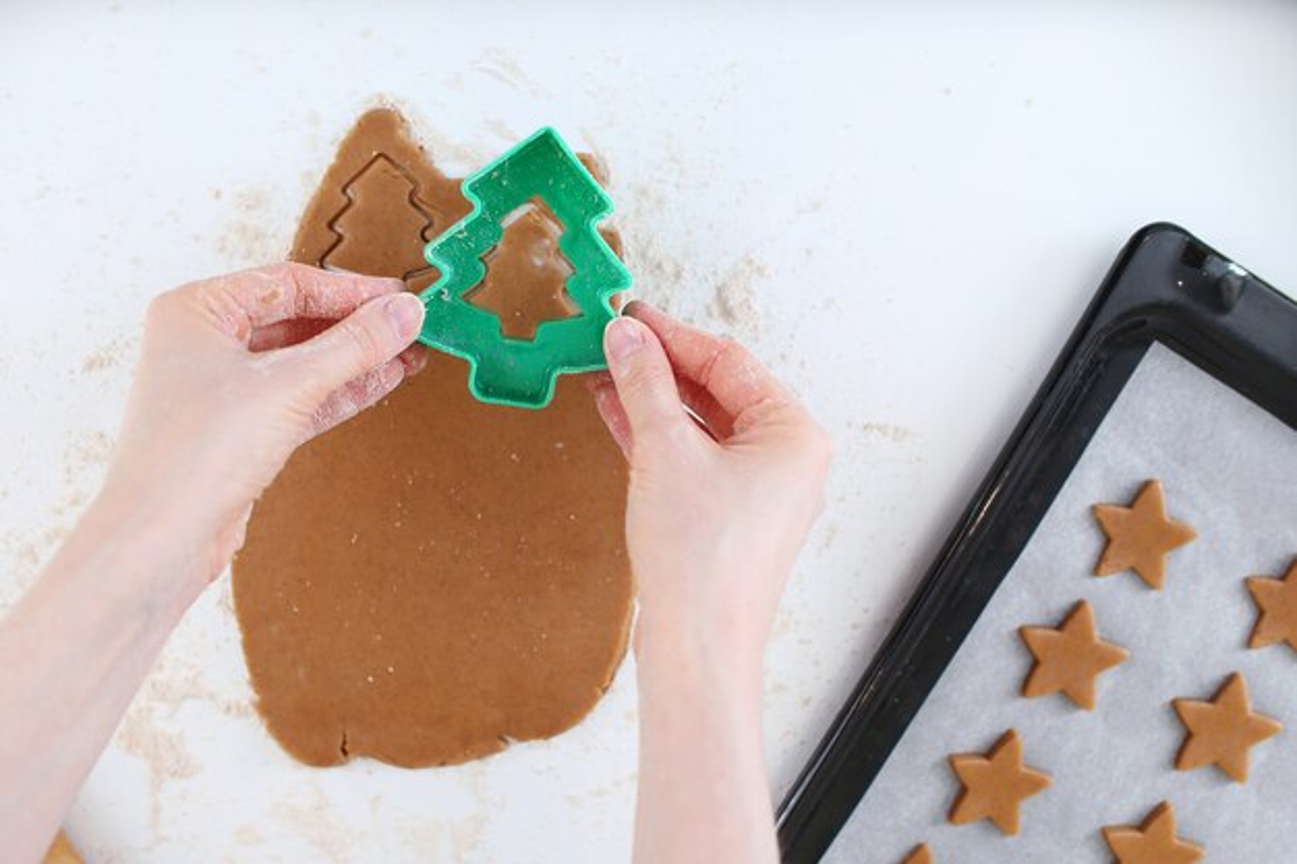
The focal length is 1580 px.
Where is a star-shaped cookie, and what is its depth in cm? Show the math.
Position in the image: (1140, 535)
Edge pixels: (1117, 572), (1161, 483)
Span in pixels = √((1161 - 1117)² + (572 - 483)²) = 99 px
True span ≈ 4.0 cm
Distance from the camera = focal length × true span / span in pixels = 1580 × 4.0 / 99 = 63.8 cm
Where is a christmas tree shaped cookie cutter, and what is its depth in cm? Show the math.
Position in the image: (469, 270)
Edge pixels: (502, 402), (550, 129)
Span in pixels = √((550 - 502)² + (402 - 129)²) = 277 px
True span ≈ 10.2 cm
Distance from the camera = focal length × true span / span in pixels = 1580 × 10.2 / 277 = 58.2 cm
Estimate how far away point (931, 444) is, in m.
0.651
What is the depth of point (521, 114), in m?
0.629
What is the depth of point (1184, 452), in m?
0.644
